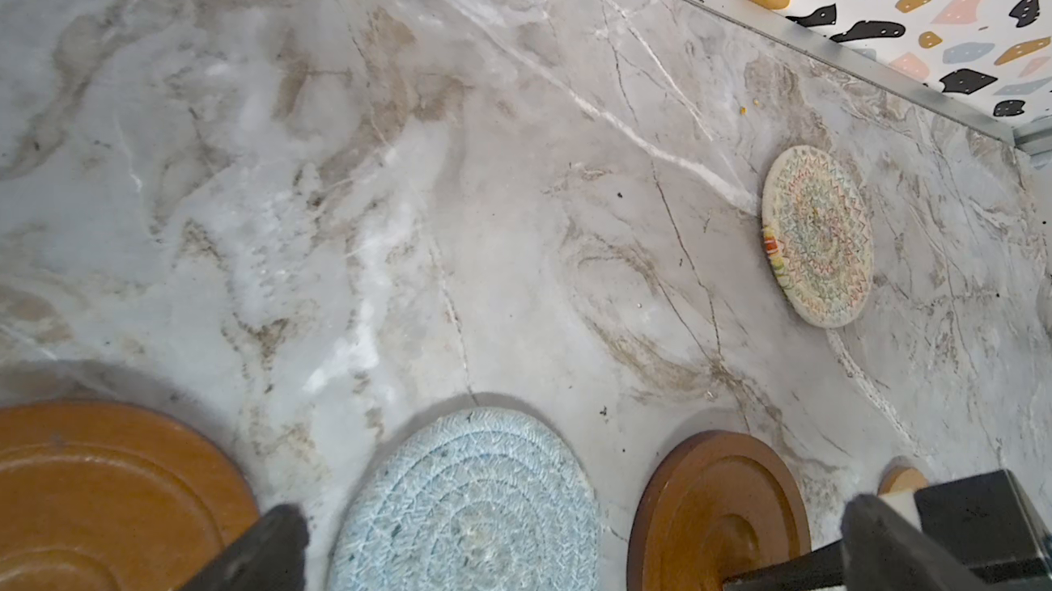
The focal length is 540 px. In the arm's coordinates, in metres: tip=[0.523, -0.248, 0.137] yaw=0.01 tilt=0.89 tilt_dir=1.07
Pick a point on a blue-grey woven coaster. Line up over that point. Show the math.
Blue-grey woven coaster: at (464, 555)
Going straight down, the gripper lands at: (390, 468)
Error right in the picture: about 0.029 m
Error up in the picture: about -0.029 m
Picture right, in the arm's axes = (cos(yaw), sin(yaw)) = (cos(0.01), sin(0.01)) = (1.000, 0.010)
Picture up, in the arm's axes = (-sin(yaw), cos(yaw)) = (-0.010, 1.000)
Move = error right * picture right + error up * picture up = 0.029 * (1.000, 0.010) + (-0.029) * (-0.010, 1.000) = (0.029, -0.029) m
Goal = tip + move = (0.523, -0.248) + (0.029, -0.029) = (0.552, -0.277) m
Length of the move = sqrt(0.029^2 + (-0.029)^2) = 0.041 m
Lined up already (within 0.02 m)? 0.041 >= 0.02, so no
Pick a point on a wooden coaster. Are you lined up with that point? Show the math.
Wooden coaster: at (723, 512)
Going straight down, the gripper lands at: (390, 468)
Error right in the picture: about 0.155 m
Error up in the picture: about -0.028 m
Picture right, in the arm's axes = (cos(yaw), sin(yaw)) = (cos(0.01), sin(0.01)) = (1.000, 0.010)
Picture up, in the arm's axes = (-sin(yaw), cos(yaw)) = (-0.010, 1.000)
Move = error right * picture right + error up * picture up = 0.155 * (1.000, 0.010) + (-0.028) * (-0.010, 1.000) = (0.155, -0.026) m
Goal = tip + move = (0.523, -0.248) + (0.155, -0.026) = (0.678, -0.274) m
Length of the move = sqrt(0.155^2 + (-0.026)^2) = 0.157 m
Lined up (within 0.02 m)? 0.157 >= 0.02, so no
